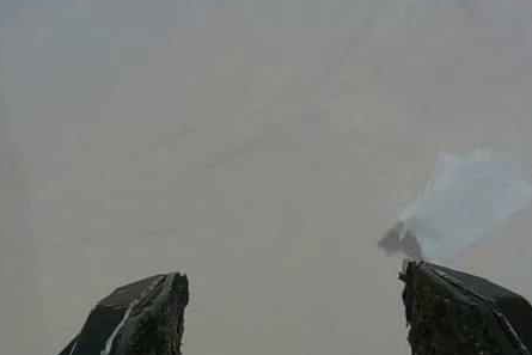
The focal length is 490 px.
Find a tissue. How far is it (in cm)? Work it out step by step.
Position in the image: (458, 202)
Endpoints: (429, 178), (475, 242)
Span in the image = sqrt((475 - 429)^2 + (242 - 178)^2) = 79 px
Real span: about 5.8 cm
Depth = focal length * real span / span in the image = 490 * 5.8 / 79 = 36.0 cm
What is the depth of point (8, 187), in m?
0.424
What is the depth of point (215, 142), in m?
0.415
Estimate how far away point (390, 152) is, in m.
0.379
